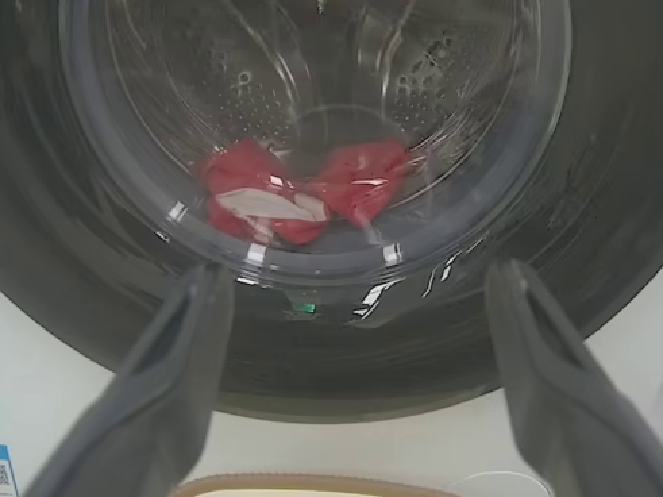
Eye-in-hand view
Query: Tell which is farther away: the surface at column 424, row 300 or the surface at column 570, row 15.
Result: the surface at column 424, row 300
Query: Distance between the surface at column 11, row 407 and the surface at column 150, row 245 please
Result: 19.4 centimetres
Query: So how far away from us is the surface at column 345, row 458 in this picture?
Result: 55.6 centimetres
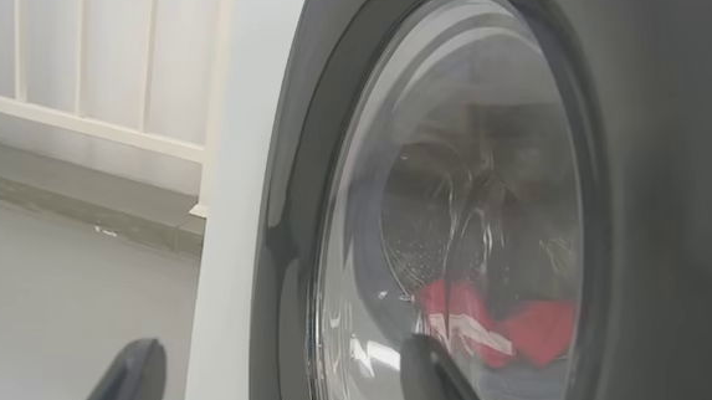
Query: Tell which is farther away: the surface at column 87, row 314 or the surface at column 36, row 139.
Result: the surface at column 36, row 139
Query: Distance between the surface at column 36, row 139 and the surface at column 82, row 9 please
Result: 41.3 centimetres
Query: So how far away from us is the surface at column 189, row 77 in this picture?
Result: 133.7 centimetres
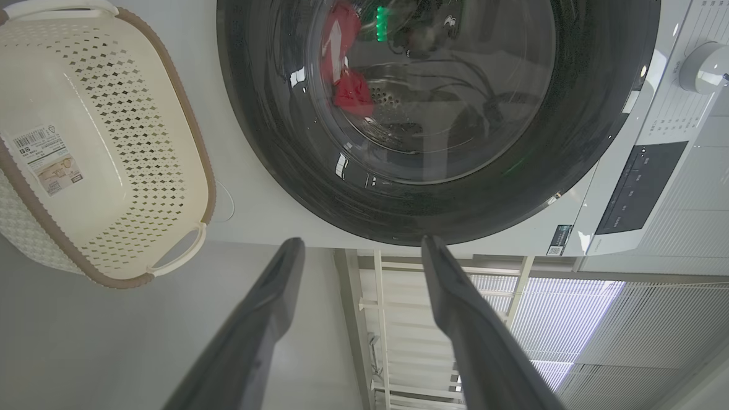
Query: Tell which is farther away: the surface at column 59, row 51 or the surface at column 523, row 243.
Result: the surface at column 523, row 243
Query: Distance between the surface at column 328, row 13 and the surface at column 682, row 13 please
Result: 40.9 centimetres
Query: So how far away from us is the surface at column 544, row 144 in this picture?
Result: 37.1 centimetres
